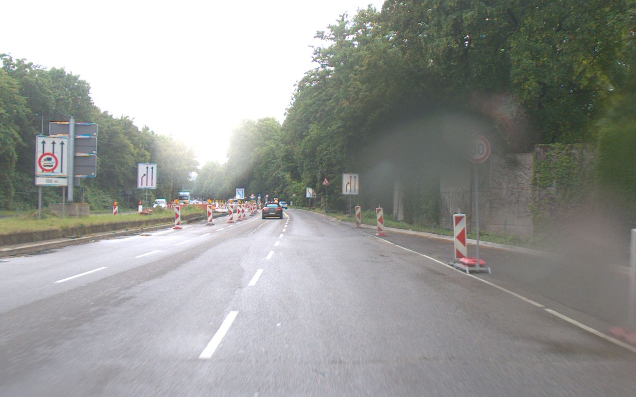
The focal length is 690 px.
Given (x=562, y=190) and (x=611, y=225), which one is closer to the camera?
(x=611, y=225)

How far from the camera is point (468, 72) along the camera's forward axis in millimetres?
33433

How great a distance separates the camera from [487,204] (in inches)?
1381

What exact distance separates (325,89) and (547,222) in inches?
1777

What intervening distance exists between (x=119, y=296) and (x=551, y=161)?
63.0 ft

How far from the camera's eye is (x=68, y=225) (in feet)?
85.7

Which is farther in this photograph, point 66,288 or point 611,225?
point 611,225

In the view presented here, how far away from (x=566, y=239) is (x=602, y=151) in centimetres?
515

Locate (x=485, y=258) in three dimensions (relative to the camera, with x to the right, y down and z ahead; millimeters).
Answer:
(4720, 1619, 19209)

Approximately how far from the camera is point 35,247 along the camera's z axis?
843 inches

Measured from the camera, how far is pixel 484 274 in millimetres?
15109

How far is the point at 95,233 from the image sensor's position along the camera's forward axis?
2903 centimetres

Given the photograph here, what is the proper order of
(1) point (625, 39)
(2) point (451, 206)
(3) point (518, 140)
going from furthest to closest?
(2) point (451, 206)
(3) point (518, 140)
(1) point (625, 39)

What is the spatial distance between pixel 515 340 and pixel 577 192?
18909 mm

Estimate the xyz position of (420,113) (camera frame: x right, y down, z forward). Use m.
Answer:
(5.40, -4.26, 36.01)

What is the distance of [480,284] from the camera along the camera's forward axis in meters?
13.3

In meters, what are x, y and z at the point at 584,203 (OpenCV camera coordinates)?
(9.83, 0.16, 25.00)

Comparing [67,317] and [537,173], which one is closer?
[67,317]

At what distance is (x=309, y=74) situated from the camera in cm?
7984

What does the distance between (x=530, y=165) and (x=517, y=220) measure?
238cm

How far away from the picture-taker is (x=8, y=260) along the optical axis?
729 inches

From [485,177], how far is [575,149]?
9943 mm

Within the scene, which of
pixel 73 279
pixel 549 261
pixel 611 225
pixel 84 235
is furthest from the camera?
pixel 84 235
